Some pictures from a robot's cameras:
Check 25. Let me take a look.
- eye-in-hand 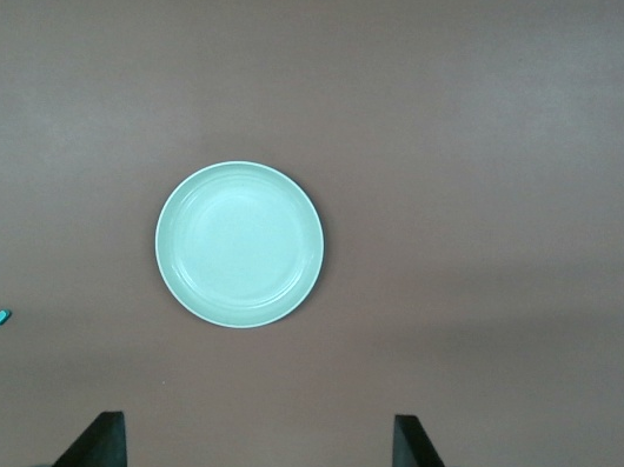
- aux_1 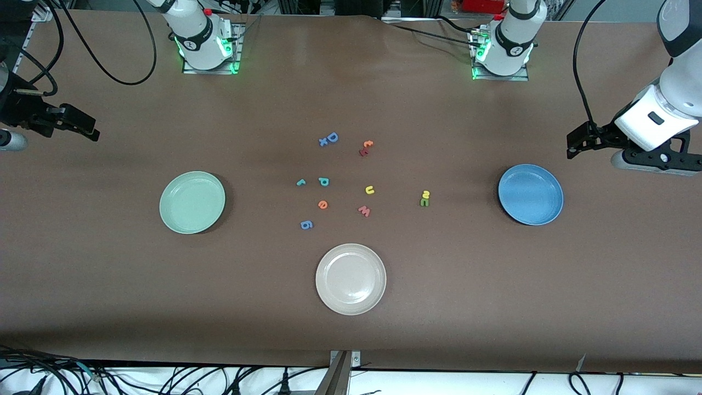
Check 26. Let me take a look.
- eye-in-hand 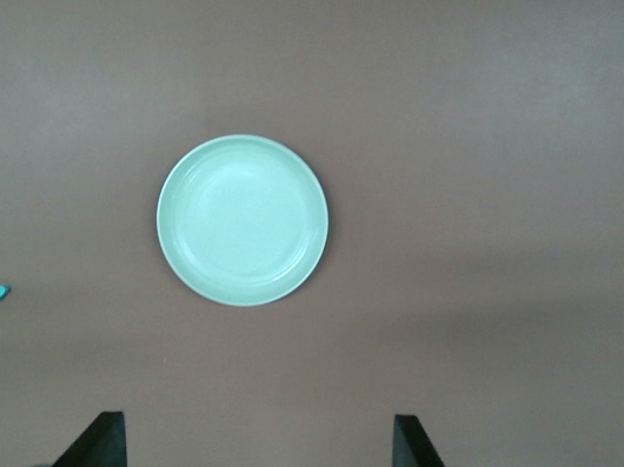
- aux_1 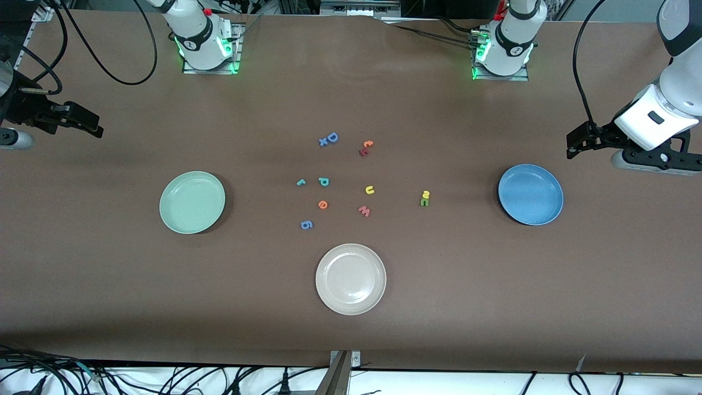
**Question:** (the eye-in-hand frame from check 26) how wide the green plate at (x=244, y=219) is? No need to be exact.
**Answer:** About 20 centimetres across.

